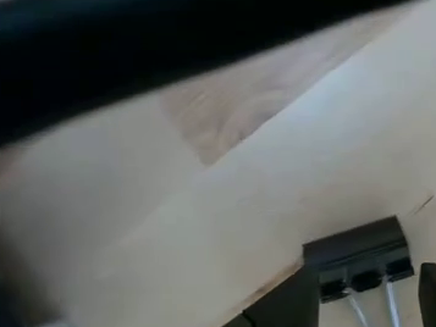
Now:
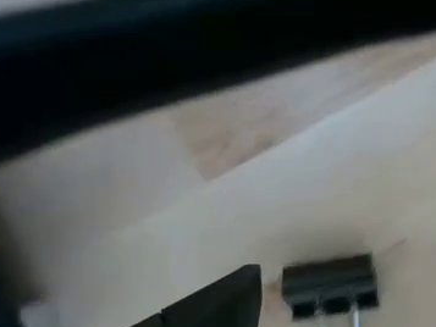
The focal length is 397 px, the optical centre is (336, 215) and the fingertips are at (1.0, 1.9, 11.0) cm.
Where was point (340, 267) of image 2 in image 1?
[365, 237]
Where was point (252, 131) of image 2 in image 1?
[247, 105]
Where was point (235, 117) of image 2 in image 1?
[226, 93]
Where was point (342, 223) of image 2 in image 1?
[360, 190]
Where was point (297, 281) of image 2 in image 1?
[320, 258]
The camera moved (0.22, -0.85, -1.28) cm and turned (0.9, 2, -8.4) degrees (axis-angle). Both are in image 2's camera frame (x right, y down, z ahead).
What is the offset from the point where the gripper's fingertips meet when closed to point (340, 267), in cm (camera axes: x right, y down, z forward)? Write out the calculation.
Same point in image 1: (365, 237)
Lens distortion: small
Without the rotation = (365, 237) rotated by (-0.9, -2, 8.4) degrees = (347, 246)
Disparity in y = 246 - 267 = -21 px
Pixels from centre = 246 - 215 = 31 px
Depth = (focal length * move down - pixels from centre * move ahead) / disparity = (397 * (-0.85) - 31 * (-1.28)) / (-21) = (-337.45 - (-39.68)) / (-21) = -297.77 / (-21) = 14.2 cm
Right of the camera = (x - centre x) * depth / focal length = (340 - 336) * 14.2 / 397 = 0.1 cm
Down from the camera = (y - centre y) * depth / focal length = (267 - 215) * 14.2 / 397 = 1.9 cm
Offset = (right, down, depth) - fingertips = (0.1, 1.9, 14.2) - (1.0, 1.9, 11.0) = (-0.9, 0.0, 3.2) cm
Between the fingers? no
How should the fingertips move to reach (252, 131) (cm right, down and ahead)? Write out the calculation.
Same point in image 1: (247, 105)
Lens distortion: small
Without the rotation = (247, 105) rotated by (-0.9, -2, 8.4) degrees = (250, 98)
Disparity in y = 98 - 131 = -33 px
Pixels from centre = 98 - 215 = -117 px
Depth = (focal length * move down - pixels from centre * move ahead) / disparity = (397 * (-0.85) - (-117) * (-1.28)) / (-33) = (-337.45 - 149.76) / (-33) = -487.21 / (-33) = 14.8 cm
Right of the camera = (x - centre x) * depth / focal length = (252 - 336) * 14.8 / 397 = -3.1 cm
Down from the camera = (y - centre y) * depth / focal length = (131 - 215) * 14.8 / 397 = -3.1 cm
Offset = (right, down, depth) - fingertips = (-3.1, -3.1, 14.8) - (1.0, 1.9, 11.0) = (-4.1, -5.0, 3.8) cm
Between the fingers? no
